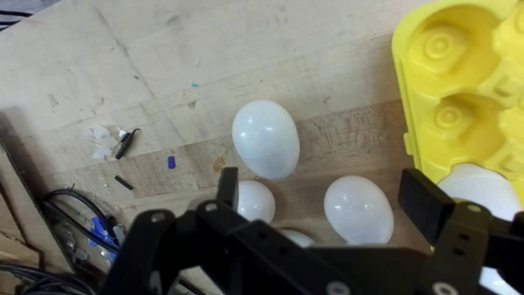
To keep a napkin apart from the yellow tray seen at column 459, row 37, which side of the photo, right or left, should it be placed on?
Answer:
left
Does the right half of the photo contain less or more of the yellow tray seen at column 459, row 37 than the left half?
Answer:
more
